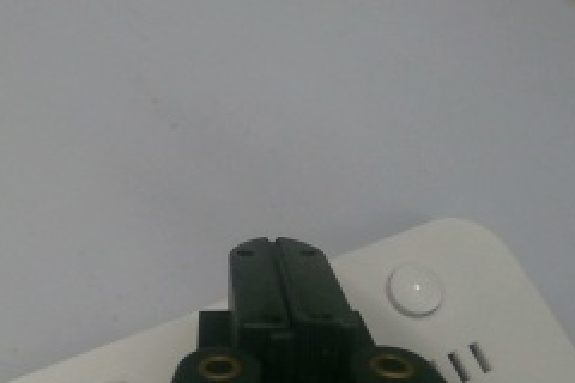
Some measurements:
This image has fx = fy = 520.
Prompt: Depth of the strip from the viewer, in cm? Number only.
Response: 13.5

Prompt: What's the grasp width for the round button, in cm? Number only.
Response: 1.5

Prompt: What distance is the round button from the camera at, in cm? Number only.
Response: 13.7

